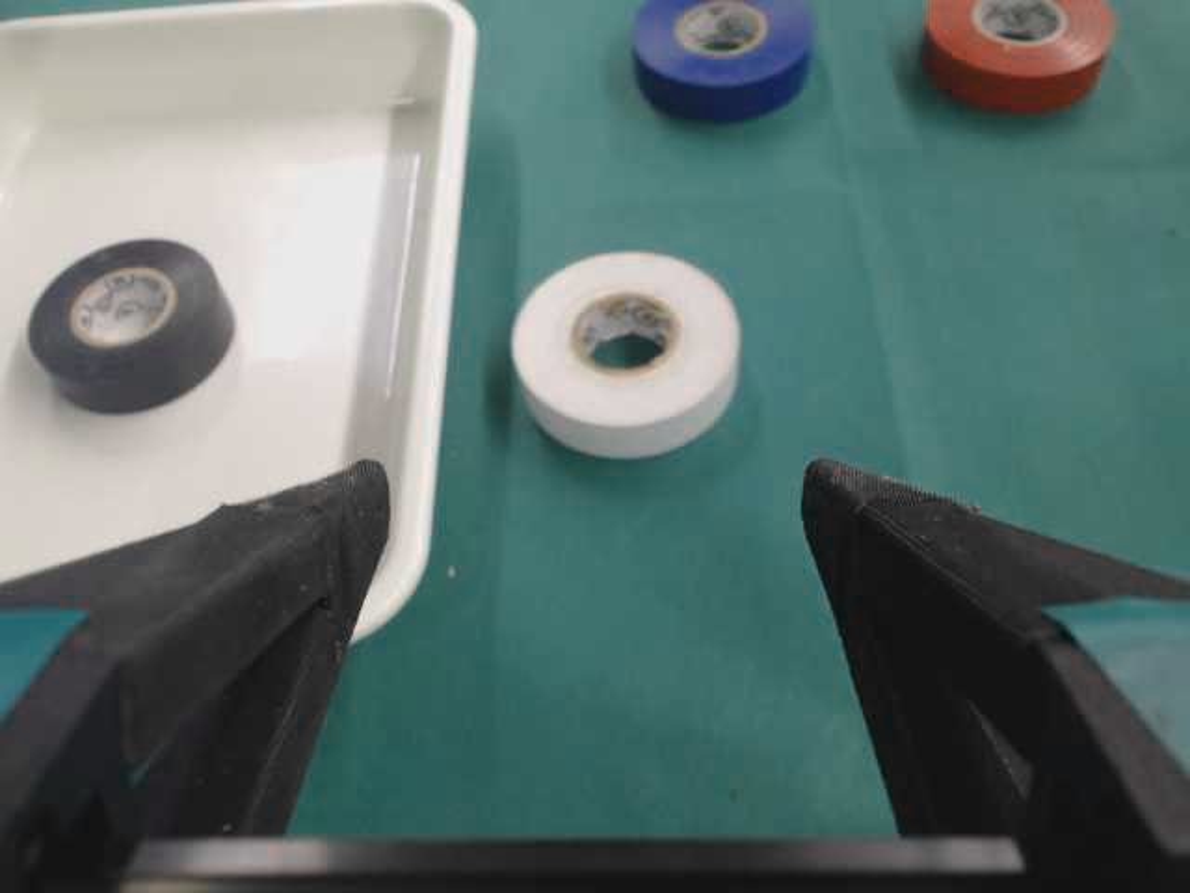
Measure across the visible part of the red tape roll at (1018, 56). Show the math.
Physical size ≈ 6.9 cm
Endpoints: (925, 56), (1107, 56)
Size in the image = 1107 - 925 = 182 px
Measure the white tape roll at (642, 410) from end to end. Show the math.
Physical size ≈ 7.4 cm
Endpoints: (514, 356), (739, 356)
Size in the image = 739 - 514 = 225 px
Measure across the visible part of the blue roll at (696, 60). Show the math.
Physical size ≈ 6.9 cm
Endpoints: (636, 60), (809, 60)
Size in the image = 809 - 636 = 173 px
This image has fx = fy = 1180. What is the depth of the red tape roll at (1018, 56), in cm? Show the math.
Depth = focal length · physical size / size in the image = 1180 · 6.9 / 182 = 44.7 cm
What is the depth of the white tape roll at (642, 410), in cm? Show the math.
Depth = focal length · physical size / size in the image = 1180 · 7.4 / 225 = 38.8 cm
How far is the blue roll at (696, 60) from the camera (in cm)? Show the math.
Depth = focal length · physical size / size in the image = 1180 · 6.9 / 173 = 47.1 cm
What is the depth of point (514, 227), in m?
0.456
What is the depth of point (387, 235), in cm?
45.7
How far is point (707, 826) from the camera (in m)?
0.317
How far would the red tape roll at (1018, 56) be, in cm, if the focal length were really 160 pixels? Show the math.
Depth = focal length · physical size / size in the image = 160 · 6.9 / 182 = 6.1 cm
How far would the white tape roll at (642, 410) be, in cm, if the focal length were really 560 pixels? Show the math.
Depth = focal length · physical size / size in the image = 560 · 7.4 / 225 = 18.4 cm
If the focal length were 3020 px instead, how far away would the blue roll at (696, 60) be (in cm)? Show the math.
Depth = focal length · physical size / size in the image = 3020 · 6.9 / 173 = 120.5 cm
